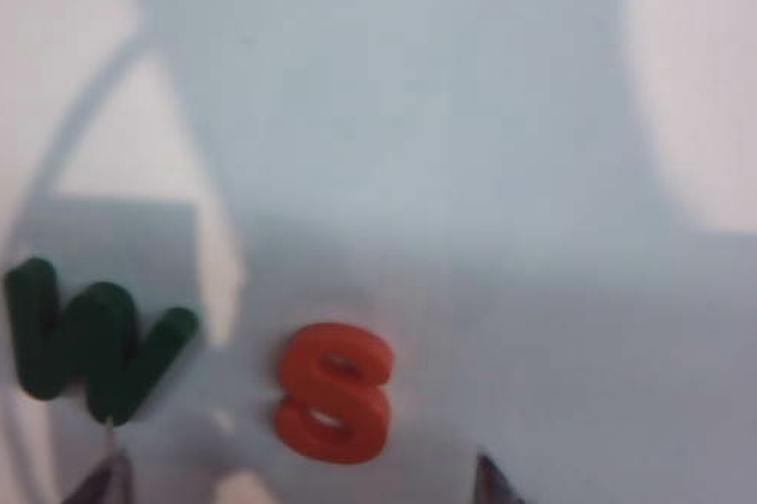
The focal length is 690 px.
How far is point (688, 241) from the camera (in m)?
0.110
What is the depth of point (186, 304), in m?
0.122
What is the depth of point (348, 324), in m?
0.119
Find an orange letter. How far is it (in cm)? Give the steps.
Location: (333, 368)
Edges: (328, 460), (340, 324)
Size in the image = sqrt((340 - 328)^2 + (460 - 324)^2) = 137 px
Real size: about 2.5 cm
Depth = focal length * real size / size in the image = 690 * 2.5 / 137 = 12.6 cm
